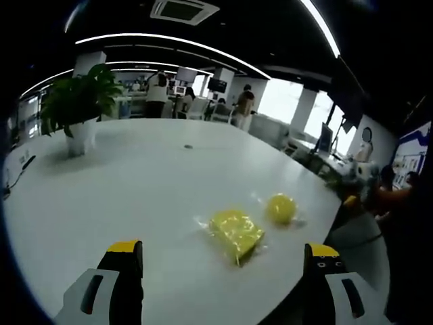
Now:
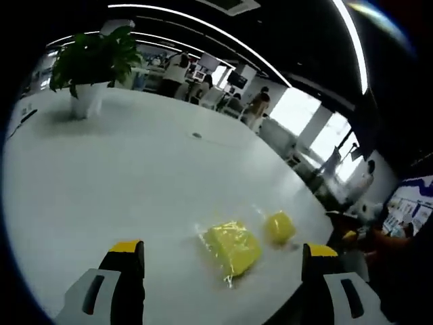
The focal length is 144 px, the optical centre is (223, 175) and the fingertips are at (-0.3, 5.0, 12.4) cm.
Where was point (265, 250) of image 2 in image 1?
[269, 231]
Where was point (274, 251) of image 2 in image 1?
[278, 231]
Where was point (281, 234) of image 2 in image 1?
[281, 214]
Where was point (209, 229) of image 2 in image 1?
[209, 219]
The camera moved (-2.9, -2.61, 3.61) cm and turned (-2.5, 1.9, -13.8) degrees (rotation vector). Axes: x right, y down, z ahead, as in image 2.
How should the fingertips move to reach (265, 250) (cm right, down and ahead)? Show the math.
Match in image 1: (269, 231)
Lens distortion: too large to triangulate
Estimated depth ≈ 27.7 cm
Right of the camera ≈ 9.2 cm
Down from the camera ≈ 16.5 cm
Offset = (right, down, depth) - fingertips = (9.2, 16.5, 27.7) - (-0.3, 5.0, 12.4) = (9.5, 11.5, 15.3) cm
Between the fingers? no
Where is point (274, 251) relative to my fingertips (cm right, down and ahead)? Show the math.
Match in image 1: (278, 231)
Lens distortion: too large to triangulate
Estimated depth ≈ 28.5 cm
Right of the camera ≈ 11.7 cm
Down from the camera ≈ 17.6 cm
Offset = (right, down, depth) - fingertips = (11.7, 17.6, 28.5) - (-0.3, 5.0, 12.4) = (12.0, 12.6, 16.1) cm
Between the fingers? no
